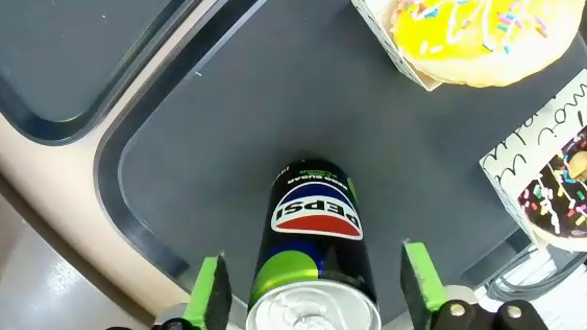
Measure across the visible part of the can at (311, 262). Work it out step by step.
Actual size ≈ 4.7 cm
Endpoints: (258, 262), (368, 262)
Size in pixels = 368 − 258 = 110 px
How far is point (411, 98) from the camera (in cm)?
21.8
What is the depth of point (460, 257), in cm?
26.0
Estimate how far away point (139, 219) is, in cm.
25.5
